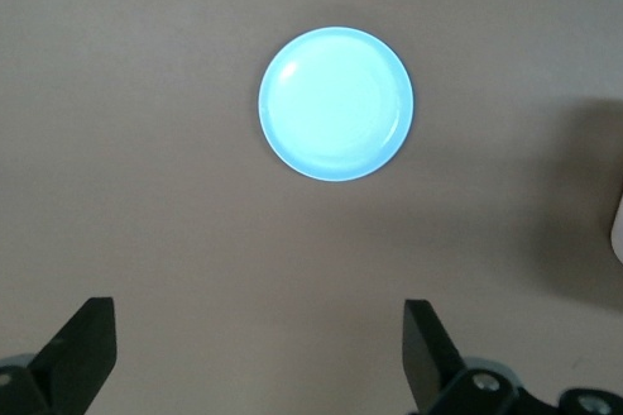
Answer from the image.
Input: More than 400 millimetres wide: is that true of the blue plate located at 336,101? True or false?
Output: false
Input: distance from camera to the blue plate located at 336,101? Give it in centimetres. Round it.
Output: about 61 centimetres
